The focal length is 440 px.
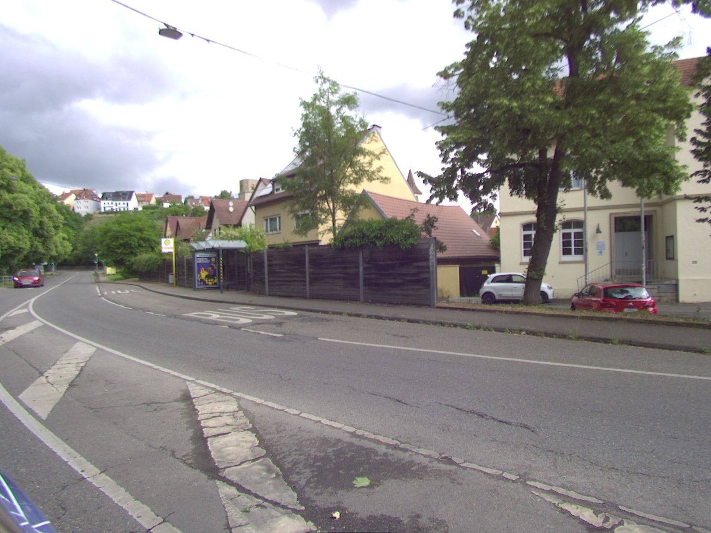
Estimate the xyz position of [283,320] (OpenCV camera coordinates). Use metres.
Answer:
(-2.08, 1.51, 12.86)

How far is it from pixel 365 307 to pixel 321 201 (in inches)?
222

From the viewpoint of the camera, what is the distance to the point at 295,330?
35.4 ft

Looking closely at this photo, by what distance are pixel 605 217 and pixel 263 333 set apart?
64.9 ft

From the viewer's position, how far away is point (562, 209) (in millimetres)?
13174

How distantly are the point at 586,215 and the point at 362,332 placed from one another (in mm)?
15565

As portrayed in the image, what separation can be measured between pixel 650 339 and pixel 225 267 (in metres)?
23.1

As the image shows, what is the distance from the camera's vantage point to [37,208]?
51761 mm

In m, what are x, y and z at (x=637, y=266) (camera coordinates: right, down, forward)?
(14.69, -0.02, 23.10)

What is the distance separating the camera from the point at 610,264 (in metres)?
22.8

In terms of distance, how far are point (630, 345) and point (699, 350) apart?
95cm

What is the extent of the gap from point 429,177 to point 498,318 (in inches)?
239

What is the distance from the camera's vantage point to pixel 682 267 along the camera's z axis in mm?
19605

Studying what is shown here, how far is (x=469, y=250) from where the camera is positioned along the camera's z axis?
32.2 meters

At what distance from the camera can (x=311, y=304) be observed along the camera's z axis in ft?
51.9

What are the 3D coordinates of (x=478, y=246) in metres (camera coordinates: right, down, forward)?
(9.60, -1.55, 34.54)

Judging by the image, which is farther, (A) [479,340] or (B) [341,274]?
(B) [341,274]

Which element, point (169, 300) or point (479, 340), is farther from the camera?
point (169, 300)

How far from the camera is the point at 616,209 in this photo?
22656mm

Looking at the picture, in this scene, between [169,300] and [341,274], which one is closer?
[341,274]

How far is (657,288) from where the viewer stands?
65.6 feet

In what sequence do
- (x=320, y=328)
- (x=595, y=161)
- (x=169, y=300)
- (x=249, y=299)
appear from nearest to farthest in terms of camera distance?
(x=320, y=328) → (x=595, y=161) → (x=249, y=299) → (x=169, y=300)

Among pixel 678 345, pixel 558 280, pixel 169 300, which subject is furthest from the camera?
pixel 558 280
